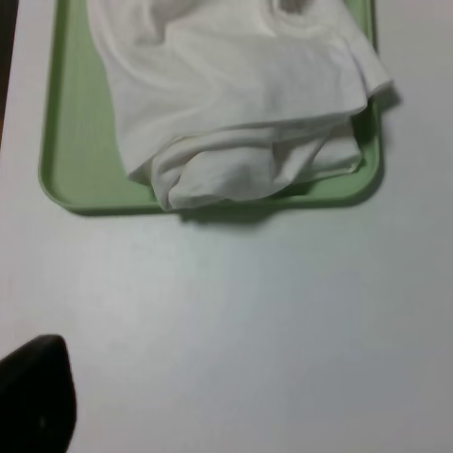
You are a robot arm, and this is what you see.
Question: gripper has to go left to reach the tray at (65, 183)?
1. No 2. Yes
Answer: 2

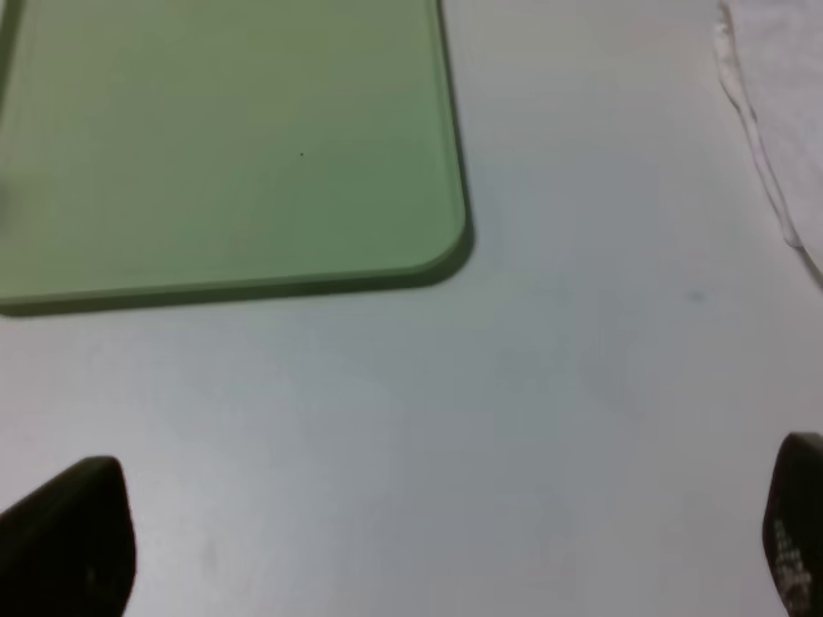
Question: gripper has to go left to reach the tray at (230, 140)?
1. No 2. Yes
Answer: 2

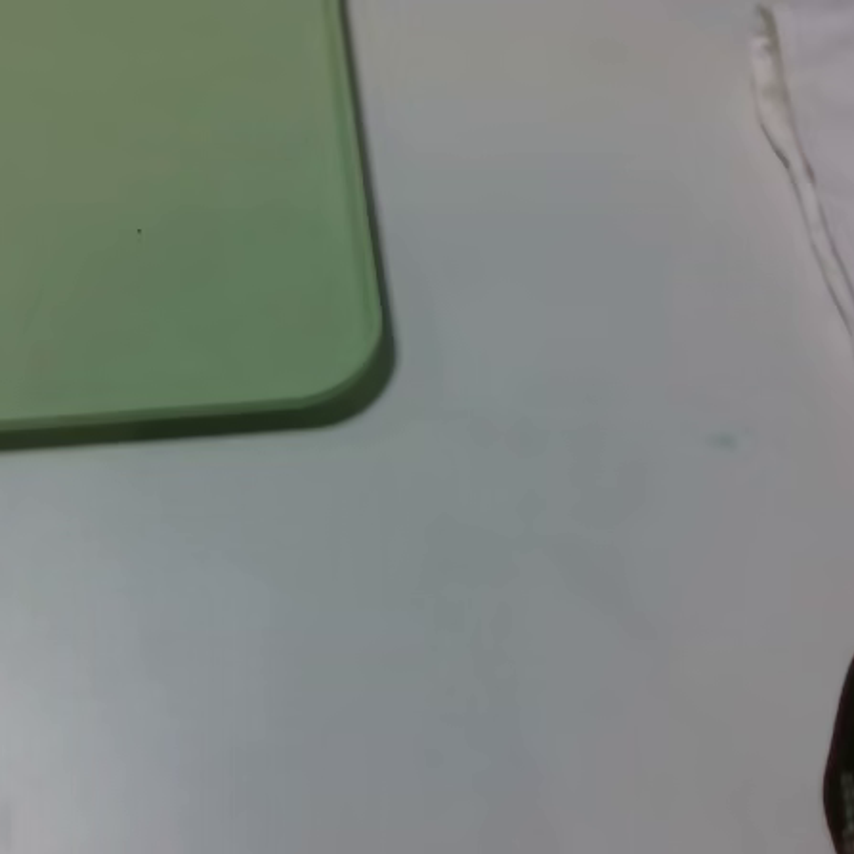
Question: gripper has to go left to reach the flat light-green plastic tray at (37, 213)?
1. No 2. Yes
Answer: 2

